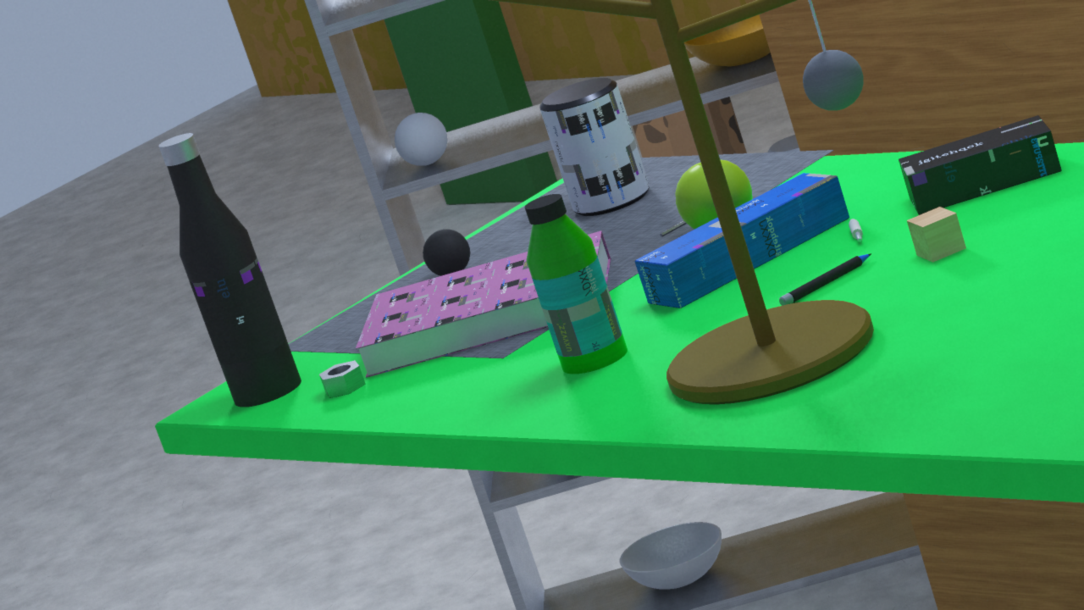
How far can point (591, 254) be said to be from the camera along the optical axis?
225.7 cm

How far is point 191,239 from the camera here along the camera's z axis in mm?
2423

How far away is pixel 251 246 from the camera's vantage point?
96.27 inches

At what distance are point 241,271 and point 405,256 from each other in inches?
49.19

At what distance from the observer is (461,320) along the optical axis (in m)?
2.414

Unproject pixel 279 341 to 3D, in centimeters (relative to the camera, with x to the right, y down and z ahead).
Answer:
(-22.0, 3.0, 245.9)

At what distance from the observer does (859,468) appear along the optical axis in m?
1.948

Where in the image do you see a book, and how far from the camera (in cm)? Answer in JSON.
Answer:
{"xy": [456, 313], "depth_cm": 243.2}

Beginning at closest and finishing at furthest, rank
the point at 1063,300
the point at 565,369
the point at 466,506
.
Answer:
the point at 1063,300
the point at 565,369
the point at 466,506

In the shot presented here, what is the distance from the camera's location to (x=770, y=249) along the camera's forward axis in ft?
7.841

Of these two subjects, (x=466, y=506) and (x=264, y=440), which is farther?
(x=466, y=506)

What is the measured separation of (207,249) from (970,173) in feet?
2.059

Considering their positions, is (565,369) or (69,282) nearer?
(565,369)

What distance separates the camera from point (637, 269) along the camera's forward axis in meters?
2.376

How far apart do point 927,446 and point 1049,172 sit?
0.523 m

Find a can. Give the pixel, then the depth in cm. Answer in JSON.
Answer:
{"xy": [594, 146], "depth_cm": 265.1}

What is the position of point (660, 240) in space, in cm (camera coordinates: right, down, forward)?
(10.3, -5.6, 254.1)

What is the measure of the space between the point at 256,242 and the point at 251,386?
13.036 feet

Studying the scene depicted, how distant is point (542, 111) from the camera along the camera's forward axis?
2666 mm
